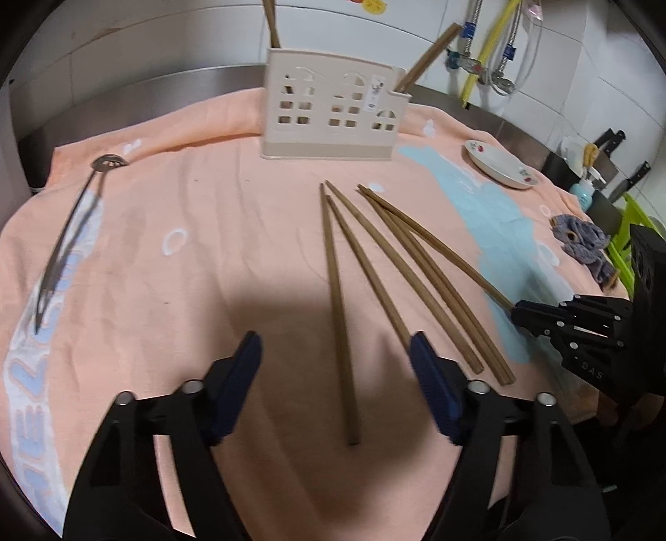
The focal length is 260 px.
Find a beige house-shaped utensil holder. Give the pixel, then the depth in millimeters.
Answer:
(333, 117), 274 millimeters

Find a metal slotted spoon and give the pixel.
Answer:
(109, 163)

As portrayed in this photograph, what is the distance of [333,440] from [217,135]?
375 millimetres

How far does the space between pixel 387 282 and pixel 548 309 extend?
144 millimetres

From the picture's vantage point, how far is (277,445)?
0.105 m

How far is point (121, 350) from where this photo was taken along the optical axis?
0.369 ft

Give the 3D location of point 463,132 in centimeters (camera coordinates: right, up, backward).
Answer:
(28.8, 30.8, -47.0)

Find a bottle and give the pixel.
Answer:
[583, 192]

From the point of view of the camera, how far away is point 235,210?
8.46 inches

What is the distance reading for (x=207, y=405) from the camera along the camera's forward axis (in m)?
0.064

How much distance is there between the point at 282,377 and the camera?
0.132m

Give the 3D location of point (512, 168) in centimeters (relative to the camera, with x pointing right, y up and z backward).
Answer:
(41.2, 23.4, -46.0)

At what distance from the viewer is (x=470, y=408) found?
2.53 inches

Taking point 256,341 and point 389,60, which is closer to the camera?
point 256,341

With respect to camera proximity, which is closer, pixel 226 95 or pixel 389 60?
pixel 226 95

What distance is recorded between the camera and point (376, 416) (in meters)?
0.125

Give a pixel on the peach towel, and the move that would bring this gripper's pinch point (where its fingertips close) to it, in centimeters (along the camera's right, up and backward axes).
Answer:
[208, 208], offset (-11.6, 9.0, -8.0)

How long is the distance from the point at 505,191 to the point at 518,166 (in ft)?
0.538

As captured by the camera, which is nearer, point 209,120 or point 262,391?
point 262,391

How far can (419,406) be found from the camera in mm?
132

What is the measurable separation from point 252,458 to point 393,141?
15.27 inches
